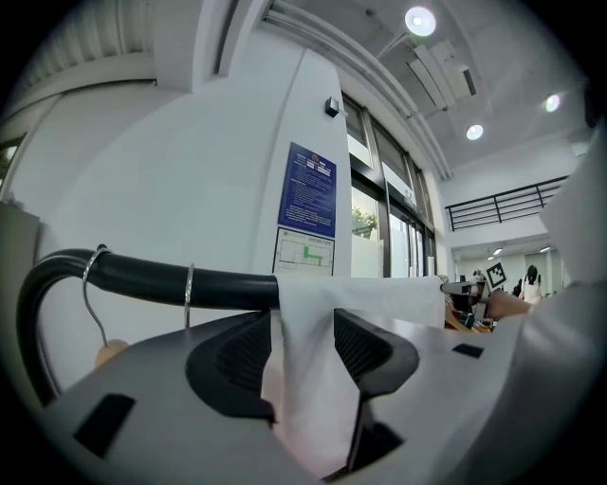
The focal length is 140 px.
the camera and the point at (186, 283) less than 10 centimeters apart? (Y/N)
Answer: Y.
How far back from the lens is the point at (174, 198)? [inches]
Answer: 15.2
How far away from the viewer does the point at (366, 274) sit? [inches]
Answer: 53.5
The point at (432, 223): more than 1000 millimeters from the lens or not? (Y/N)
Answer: Y.
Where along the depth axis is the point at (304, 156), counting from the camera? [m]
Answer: 0.677
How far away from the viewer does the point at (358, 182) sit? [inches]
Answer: 58.1
